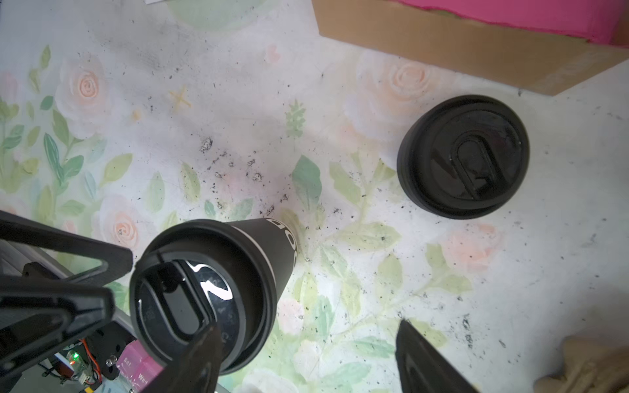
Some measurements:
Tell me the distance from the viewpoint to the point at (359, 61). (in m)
0.208 m.
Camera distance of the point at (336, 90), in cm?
21.5 cm.
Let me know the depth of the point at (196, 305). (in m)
0.116 m.
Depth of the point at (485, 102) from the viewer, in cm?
16.4 cm.
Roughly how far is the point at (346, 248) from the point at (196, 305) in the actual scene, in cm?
14.7 cm.
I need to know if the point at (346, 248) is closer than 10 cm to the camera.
No.
